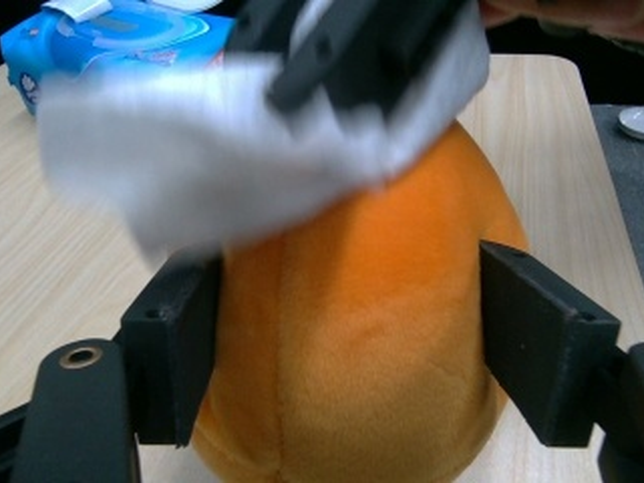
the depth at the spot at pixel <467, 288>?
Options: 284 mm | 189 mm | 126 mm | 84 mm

84 mm

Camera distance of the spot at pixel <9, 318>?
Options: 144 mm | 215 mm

215 mm

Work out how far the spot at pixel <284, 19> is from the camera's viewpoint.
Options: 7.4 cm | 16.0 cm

7.4 cm

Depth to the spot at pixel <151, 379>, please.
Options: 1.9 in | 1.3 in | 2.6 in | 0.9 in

2.6 in

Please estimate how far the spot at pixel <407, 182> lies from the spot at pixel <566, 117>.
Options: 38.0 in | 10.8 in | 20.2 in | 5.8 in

10.8 in

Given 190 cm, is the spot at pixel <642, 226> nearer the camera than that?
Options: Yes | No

Yes

